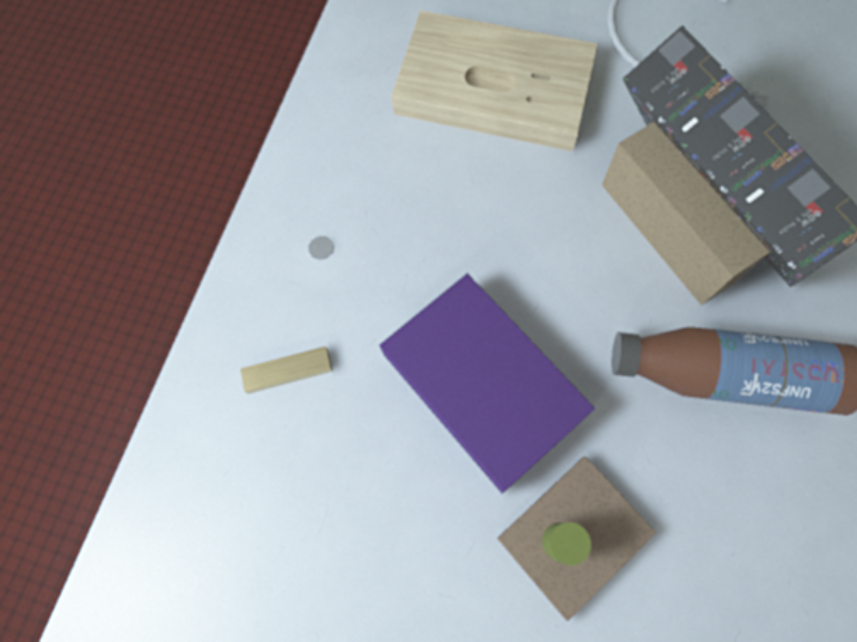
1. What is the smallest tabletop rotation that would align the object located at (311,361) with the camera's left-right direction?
about 15°
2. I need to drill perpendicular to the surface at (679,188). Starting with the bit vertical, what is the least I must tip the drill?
about 0°
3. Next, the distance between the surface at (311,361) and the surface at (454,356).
about 10.5 centimeters
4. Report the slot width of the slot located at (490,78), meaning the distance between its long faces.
about 2.0 centimeters
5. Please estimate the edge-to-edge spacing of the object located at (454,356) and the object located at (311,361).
about 3.8 centimeters
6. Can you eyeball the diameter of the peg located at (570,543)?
about 2.4 centimeters
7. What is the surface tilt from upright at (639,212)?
about 0°
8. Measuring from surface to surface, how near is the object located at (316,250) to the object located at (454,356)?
about 8.9 centimeters
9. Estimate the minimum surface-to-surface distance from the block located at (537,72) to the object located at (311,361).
about 20.5 centimeters
